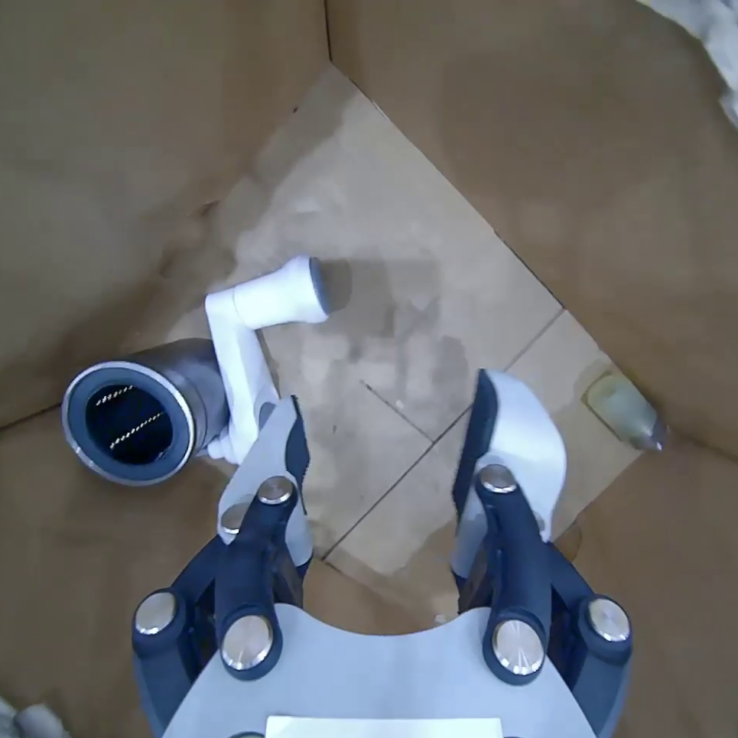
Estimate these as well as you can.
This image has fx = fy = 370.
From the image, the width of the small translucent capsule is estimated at 3 centimeters.
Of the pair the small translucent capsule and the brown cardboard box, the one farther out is the small translucent capsule.
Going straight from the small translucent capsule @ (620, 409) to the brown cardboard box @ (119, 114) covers 26 centimeters.
